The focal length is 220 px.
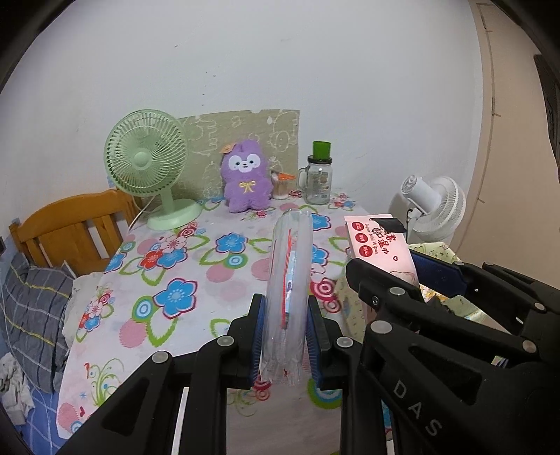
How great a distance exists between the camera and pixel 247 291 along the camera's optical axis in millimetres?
357

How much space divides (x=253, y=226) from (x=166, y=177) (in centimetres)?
25.0

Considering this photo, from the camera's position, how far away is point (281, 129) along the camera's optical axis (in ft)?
2.046

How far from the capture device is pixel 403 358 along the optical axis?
45 mm

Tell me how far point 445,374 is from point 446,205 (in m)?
0.839

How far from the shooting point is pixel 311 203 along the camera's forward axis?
642 millimetres

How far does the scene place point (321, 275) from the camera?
0.387m

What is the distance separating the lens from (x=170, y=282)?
1.203ft

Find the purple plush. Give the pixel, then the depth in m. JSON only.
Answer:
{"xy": [246, 178], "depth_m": 0.571}

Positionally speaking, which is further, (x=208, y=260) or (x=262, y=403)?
(x=208, y=260)

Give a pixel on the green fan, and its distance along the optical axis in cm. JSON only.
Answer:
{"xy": [151, 164], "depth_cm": 39.0}

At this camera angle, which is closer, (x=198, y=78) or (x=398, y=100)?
(x=198, y=78)

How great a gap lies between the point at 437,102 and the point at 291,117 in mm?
701

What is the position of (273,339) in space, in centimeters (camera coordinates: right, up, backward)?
(-0.4, -4.6, -9.8)

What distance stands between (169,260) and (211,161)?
0.370m

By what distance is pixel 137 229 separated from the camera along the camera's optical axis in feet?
1.750

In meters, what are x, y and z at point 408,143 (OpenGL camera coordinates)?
(0.529, 0.422, -0.716)

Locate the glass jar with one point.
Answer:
(318, 178)

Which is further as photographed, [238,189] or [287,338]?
[238,189]

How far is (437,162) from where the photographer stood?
786 millimetres

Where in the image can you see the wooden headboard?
[70, 230]

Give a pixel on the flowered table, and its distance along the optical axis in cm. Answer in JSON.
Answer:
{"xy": [182, 273], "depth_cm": 38.9}
